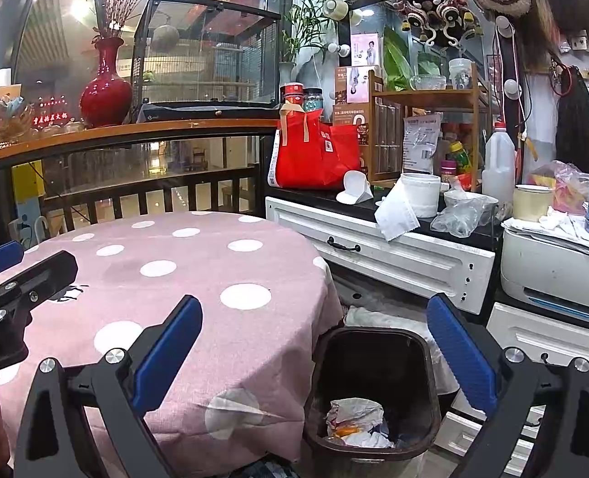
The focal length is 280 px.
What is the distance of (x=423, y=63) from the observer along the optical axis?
0.86 m

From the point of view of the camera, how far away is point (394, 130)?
0.94 m

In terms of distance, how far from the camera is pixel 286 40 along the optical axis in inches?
44.97

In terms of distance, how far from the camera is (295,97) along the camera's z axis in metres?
1.04

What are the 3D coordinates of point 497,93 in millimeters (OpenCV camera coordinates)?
(601, -426, 588)

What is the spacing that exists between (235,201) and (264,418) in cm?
149.5

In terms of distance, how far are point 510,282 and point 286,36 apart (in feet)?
4.64

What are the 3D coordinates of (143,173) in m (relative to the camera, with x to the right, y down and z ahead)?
(-0.798, -0.324, 1.288)

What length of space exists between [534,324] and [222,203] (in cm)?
156.0

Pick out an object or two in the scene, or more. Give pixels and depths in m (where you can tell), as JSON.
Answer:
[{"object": "clear plastic bag", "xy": [461, 216]}, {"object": "printer", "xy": [584, 279]}, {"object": "dark trash bin", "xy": [420, 384], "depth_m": 0.436}, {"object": "red bag", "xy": [315, 152], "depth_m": 0.838}, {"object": "white cabinet", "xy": [406, 257], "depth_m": 0.621}, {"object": "white tub", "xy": [420, 193], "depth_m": 0.594}]

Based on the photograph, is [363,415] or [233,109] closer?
[363,415]

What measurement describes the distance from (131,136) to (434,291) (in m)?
0.93

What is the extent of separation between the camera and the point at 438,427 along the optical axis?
0.983 feet

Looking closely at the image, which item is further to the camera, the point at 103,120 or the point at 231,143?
the point at 231,143

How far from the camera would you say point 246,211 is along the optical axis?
1.72 m

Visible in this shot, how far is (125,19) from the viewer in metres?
0.75

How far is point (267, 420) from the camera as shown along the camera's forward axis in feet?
0.83
